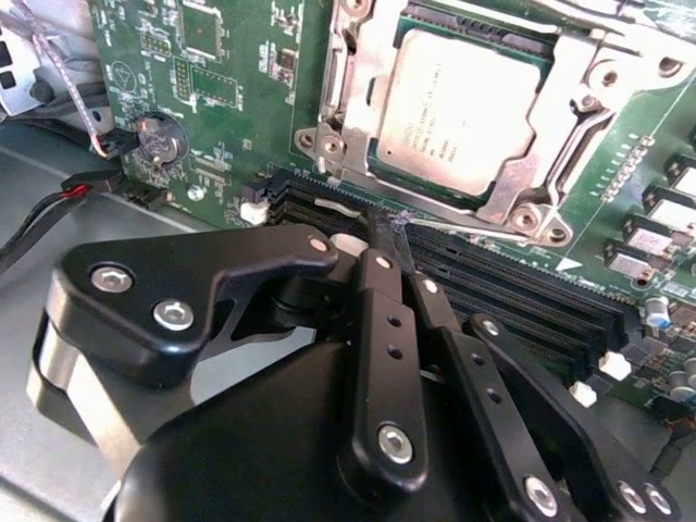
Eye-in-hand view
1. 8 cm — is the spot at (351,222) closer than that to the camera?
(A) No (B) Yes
(A) No
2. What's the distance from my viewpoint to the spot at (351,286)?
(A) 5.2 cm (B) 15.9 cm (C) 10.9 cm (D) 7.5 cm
(C) 10.9 cm
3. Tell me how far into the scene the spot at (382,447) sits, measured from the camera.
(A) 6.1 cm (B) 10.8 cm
(A) 6.1 cm
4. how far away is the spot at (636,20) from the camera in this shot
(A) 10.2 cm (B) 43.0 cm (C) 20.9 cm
(A) 10.2 cm
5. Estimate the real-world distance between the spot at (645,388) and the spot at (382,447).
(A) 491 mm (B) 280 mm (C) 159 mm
(C) 159 mm
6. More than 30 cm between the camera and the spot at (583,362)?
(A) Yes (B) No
(B) No
